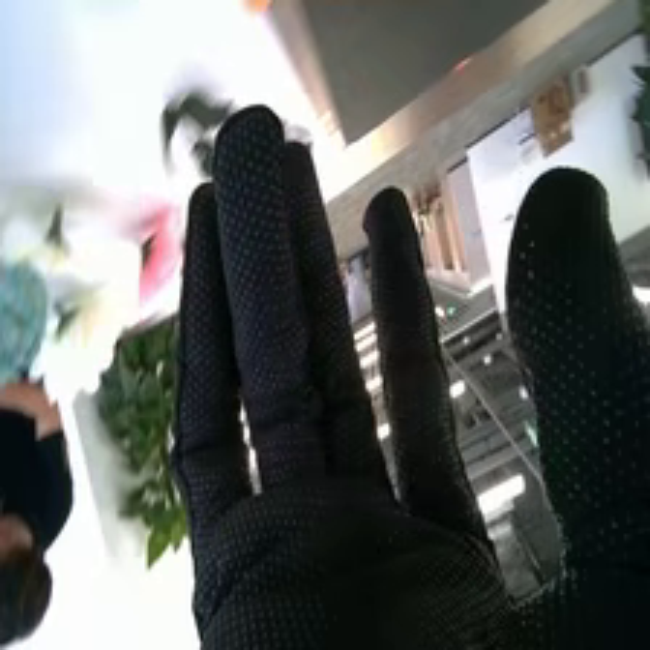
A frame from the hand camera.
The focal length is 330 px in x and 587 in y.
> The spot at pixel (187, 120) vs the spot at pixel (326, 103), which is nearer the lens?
That's the spot at pixel (187, 120).
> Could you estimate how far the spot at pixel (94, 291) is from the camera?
The camera is 26.7 cm from the spot at pixel (94, 291).
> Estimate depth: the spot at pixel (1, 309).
17.7 cm.
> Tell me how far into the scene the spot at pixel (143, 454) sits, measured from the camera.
297.6 cm, roughly.
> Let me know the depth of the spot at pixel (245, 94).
Close to 18.3 cm.
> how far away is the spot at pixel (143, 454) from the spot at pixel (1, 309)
Around 325.4 cm.
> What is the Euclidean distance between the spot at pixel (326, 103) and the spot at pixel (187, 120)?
Looks like 9.5 cm.
